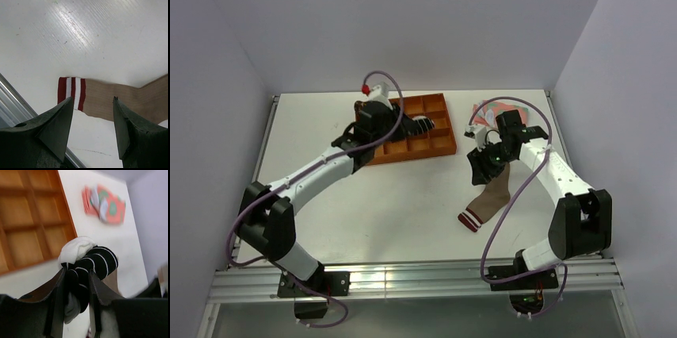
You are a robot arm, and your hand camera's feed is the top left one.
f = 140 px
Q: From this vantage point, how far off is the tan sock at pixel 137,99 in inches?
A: Close to 9.4 inches.
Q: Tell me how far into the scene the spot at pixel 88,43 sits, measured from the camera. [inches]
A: Its depth is about 9.7 inches.
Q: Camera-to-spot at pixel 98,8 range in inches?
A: Around 8.7 inches.
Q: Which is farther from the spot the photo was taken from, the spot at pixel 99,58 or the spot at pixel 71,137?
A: The spot at pixel 71,137 lies farther out.
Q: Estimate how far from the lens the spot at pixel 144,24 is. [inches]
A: Roughly 8.0 inches.
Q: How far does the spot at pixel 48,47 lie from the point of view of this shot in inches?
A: Close to 10.9 inches.
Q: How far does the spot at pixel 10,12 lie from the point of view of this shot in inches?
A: Somewhere near 11.1 inches.
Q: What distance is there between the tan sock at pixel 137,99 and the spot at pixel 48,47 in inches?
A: Close to 7.8 inches.
